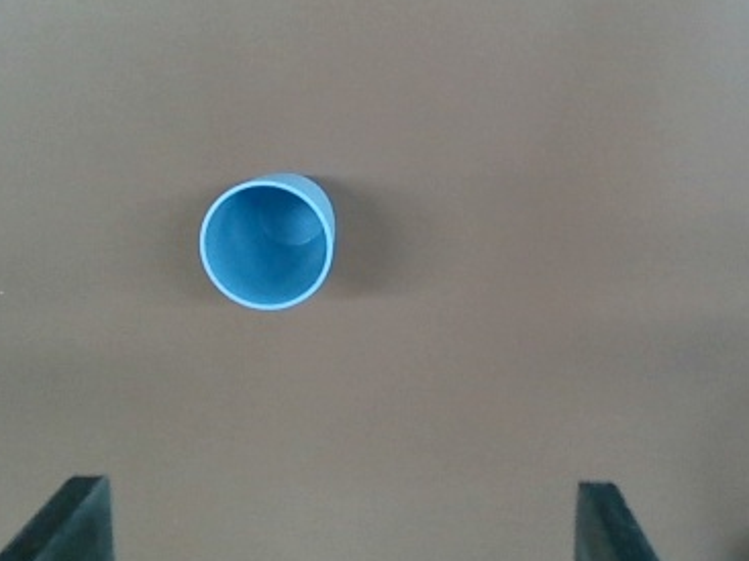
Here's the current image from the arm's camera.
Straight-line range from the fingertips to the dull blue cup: 41 centimetres.
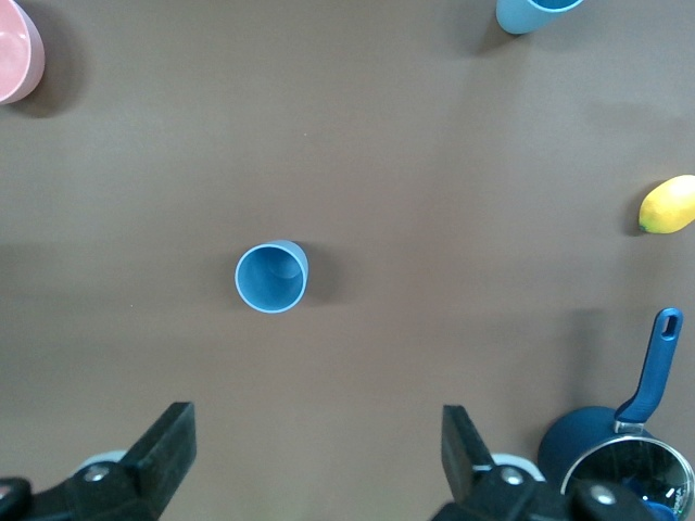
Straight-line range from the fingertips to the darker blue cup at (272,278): 41 centimetres.
